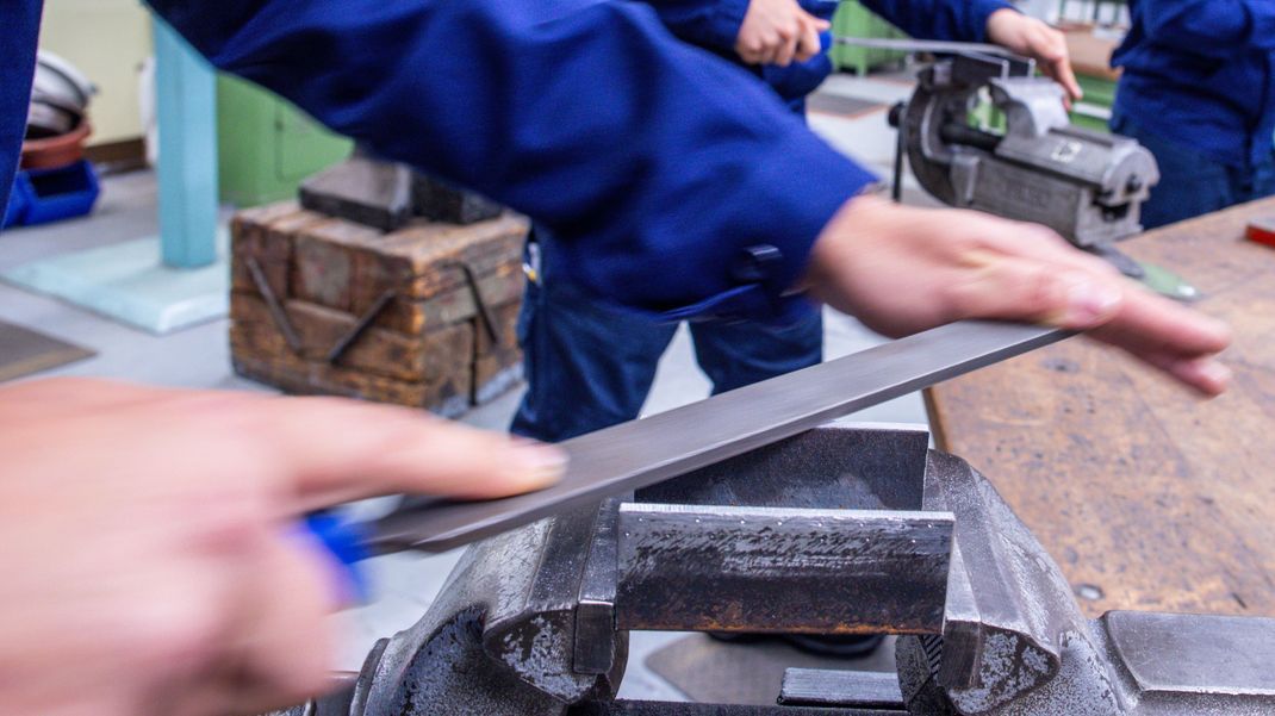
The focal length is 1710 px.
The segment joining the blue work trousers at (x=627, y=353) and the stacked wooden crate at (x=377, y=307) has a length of 105 cm.
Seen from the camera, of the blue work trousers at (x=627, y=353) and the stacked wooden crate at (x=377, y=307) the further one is the stacked wooden crate.
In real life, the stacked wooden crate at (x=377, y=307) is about 55 cm long.
